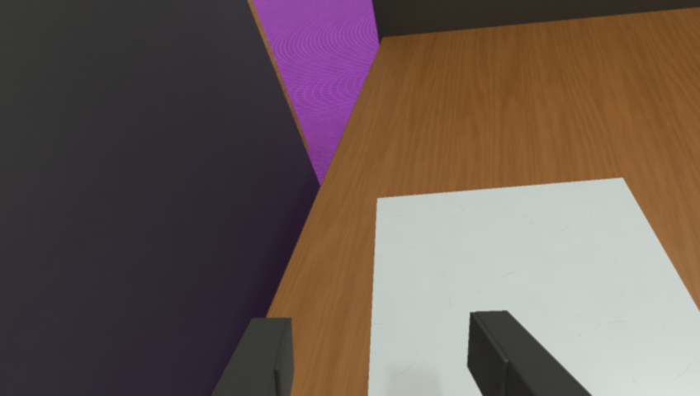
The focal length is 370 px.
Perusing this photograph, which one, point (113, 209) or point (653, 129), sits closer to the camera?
point (653, 129)

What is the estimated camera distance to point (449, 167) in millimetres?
521

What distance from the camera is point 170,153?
0.681 metres

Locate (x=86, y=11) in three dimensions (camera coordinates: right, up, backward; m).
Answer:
(-0.374, 0.265, -0.526)

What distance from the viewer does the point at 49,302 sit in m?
0.499

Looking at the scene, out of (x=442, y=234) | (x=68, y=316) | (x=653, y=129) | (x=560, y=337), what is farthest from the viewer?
(x=68, y=316)

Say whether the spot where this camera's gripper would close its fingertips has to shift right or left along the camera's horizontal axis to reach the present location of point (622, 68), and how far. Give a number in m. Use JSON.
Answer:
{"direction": "right", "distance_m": 0.421}

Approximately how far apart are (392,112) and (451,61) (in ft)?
0.588

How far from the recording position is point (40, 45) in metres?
0.475

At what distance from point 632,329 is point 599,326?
0.085 ft

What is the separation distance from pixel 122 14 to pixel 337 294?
544 mm

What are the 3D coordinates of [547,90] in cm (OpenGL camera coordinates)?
(31.2, 17.0, -58.7)

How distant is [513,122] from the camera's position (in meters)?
0.554

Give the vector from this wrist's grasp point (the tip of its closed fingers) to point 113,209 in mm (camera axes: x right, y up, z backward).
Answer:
(-377, 18, -486)

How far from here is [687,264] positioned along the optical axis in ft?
1.190

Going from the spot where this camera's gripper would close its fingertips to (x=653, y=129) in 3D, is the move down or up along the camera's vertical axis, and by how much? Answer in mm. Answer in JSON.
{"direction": "up", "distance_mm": 127}

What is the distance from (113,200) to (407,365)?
0.504m

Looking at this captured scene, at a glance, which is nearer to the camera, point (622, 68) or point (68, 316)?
point (68, 316)

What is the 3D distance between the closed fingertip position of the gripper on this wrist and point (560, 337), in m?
0.324

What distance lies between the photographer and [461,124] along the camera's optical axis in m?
0.577

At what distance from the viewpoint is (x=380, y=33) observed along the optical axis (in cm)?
83.1

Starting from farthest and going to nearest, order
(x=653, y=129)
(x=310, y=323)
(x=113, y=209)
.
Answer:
(x=113, y=209) → (x=653, y=129) → (x=310, y=323)

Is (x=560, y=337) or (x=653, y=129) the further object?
(x=653, y=129)

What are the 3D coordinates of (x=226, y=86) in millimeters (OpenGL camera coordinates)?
(-272, 247, -819)

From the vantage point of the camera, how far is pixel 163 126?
66.2 centimetres

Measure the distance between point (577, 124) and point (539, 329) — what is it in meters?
0.317

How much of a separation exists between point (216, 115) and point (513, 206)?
621mm
